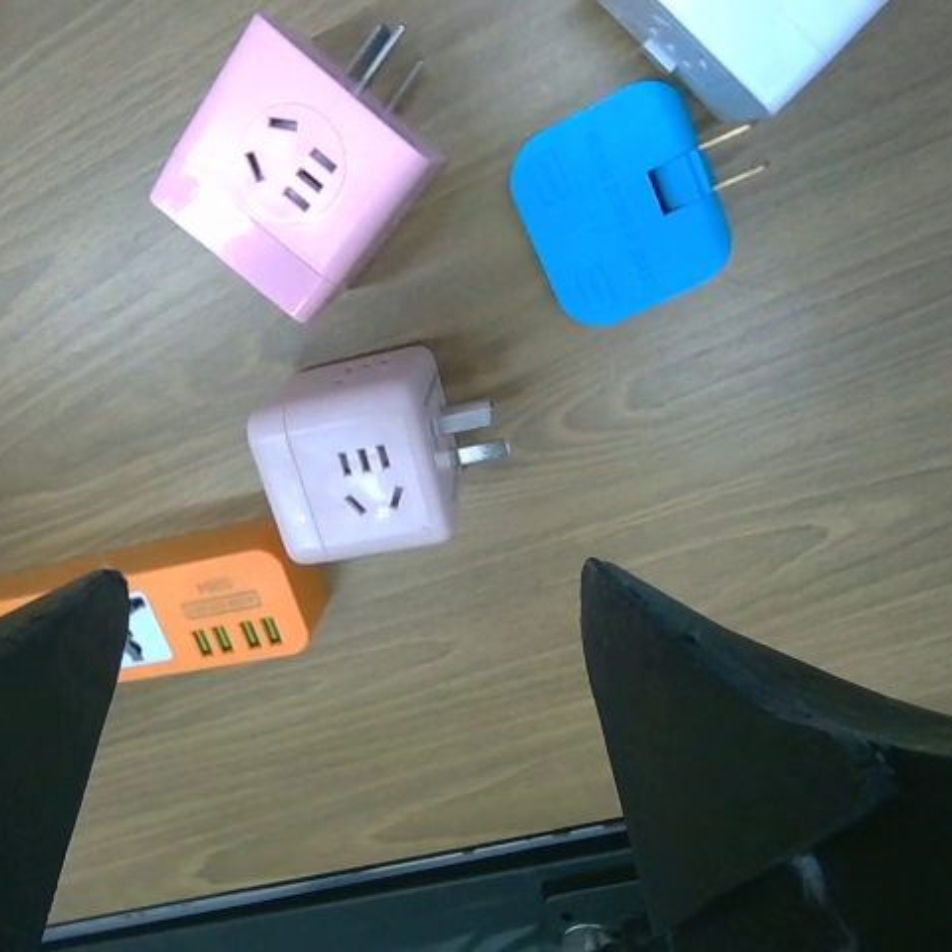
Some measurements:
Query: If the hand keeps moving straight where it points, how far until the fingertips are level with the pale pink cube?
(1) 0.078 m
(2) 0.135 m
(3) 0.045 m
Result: (1)
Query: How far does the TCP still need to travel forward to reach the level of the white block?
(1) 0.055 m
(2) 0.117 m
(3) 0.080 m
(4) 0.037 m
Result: (2)
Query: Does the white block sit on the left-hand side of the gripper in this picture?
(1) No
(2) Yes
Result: (1)
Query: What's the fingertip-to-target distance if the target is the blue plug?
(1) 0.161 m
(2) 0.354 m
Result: (1)
